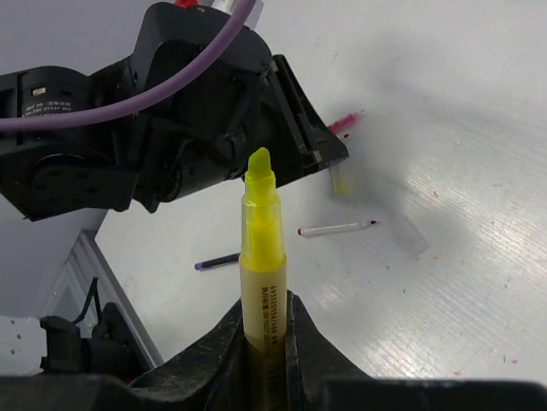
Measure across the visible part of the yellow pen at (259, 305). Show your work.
True size ~ 1.1 cm
Opposite edges: (242, 306), (285, 305)
Size in pixels = sqrt((285 - 242)**2 + (306 - 305)**2) = 43 px
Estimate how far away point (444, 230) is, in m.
0.346
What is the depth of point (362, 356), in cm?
37.1
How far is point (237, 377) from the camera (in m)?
0.075
